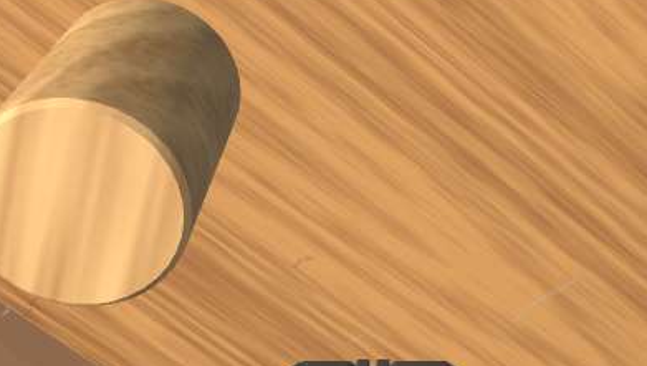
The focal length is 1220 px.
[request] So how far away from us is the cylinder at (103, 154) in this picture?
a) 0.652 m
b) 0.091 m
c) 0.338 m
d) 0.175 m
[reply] d)
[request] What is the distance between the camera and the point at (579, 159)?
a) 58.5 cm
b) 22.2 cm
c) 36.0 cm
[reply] b)
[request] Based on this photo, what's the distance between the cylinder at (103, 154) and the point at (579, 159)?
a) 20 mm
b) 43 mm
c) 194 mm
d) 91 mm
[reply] d)
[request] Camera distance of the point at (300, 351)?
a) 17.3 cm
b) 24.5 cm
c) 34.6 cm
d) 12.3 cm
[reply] b)
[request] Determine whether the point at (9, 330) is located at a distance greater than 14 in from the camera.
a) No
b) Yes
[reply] a)
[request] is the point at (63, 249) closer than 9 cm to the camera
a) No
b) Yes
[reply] a)
